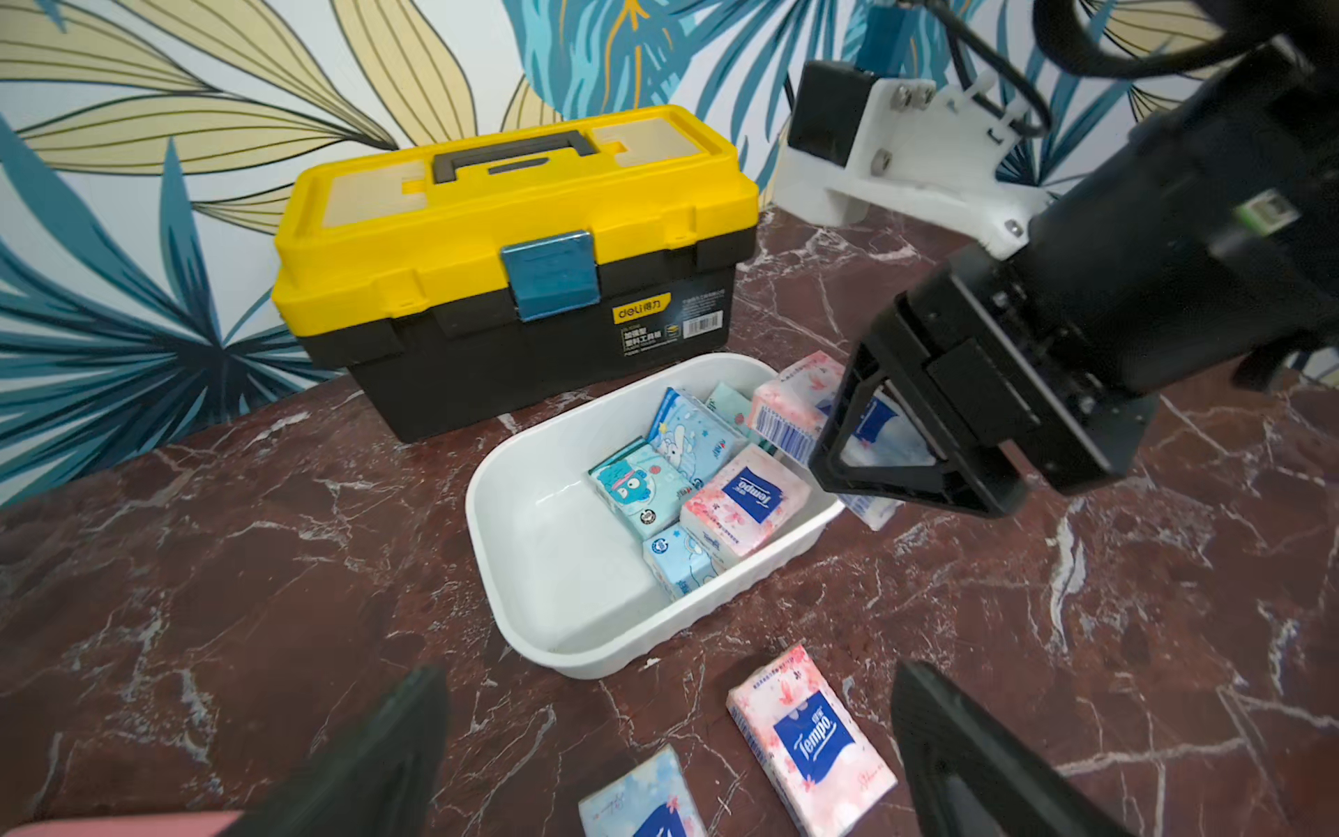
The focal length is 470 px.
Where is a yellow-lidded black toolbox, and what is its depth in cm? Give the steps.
Position in the image: (504, 268)
Edges: (283, 317), (755, 234)
Apparent size = √((755 − 283)² + (317 − 234)²) = 479 px
Real size ≈ 34.6 cm
Distance = focal length × real size / apparent size = 470 × 34.6 / 479 = 33.9 cm
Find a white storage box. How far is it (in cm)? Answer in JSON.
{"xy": [583, 612], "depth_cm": 31.9}
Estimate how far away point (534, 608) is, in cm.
31.9
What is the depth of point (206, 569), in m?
0.352
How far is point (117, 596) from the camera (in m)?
0.341
